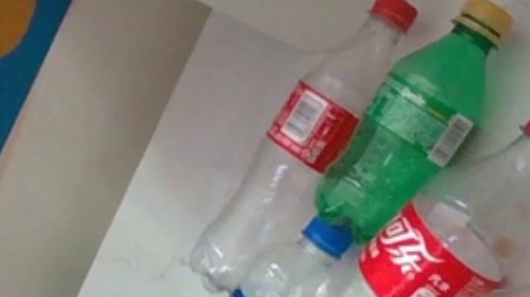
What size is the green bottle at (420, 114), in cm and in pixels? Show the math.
Real span ~ 15.7 cm
Endpoints: (340, 222), (501, 7)
Span in pixels = sqrt((501 - 340)**2 + (222 - 7)**2) = 269 px
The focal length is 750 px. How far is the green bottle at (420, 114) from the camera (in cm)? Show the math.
Depth = focal length * real span / span in pixels = 750 * 15.7 / 269 = 43.8 cm
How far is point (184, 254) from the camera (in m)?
0.671
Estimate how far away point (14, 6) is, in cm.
77.2
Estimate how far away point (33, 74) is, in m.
0.797
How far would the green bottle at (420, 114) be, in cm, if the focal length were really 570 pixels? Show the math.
Depth = focal length * real span / span in pixels = 570 * 15.7 / 269 = 33.3 cm
